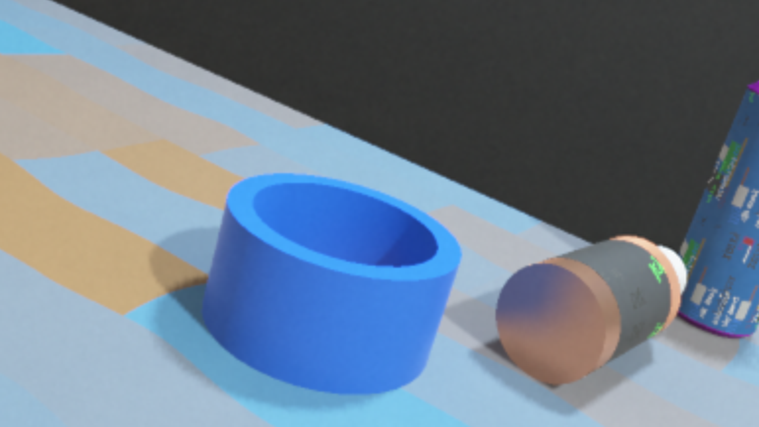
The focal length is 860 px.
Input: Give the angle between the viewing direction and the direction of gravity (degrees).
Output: 70 deg.
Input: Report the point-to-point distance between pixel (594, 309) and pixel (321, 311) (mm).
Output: 115 millimetres.
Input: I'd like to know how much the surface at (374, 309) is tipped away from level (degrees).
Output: 90 deg.
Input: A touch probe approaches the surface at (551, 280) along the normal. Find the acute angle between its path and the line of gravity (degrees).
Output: 90 deg.
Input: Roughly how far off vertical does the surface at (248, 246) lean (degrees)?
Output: 1 deg.
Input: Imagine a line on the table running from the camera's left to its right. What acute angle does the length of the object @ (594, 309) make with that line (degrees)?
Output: 49 deg.
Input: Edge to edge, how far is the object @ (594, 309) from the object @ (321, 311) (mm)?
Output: 28 millimetres.
